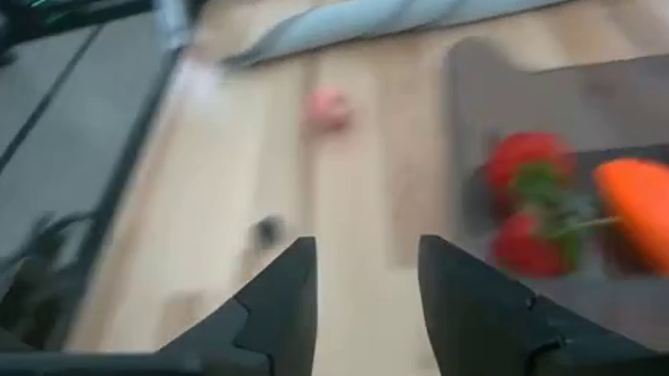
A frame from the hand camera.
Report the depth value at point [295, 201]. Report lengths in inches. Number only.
11.6
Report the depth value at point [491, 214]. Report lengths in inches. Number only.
10.0
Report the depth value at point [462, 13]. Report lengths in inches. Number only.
14.8
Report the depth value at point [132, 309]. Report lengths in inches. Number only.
10.4
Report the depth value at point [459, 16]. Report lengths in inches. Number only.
14.8
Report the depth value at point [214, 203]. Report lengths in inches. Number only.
12.2
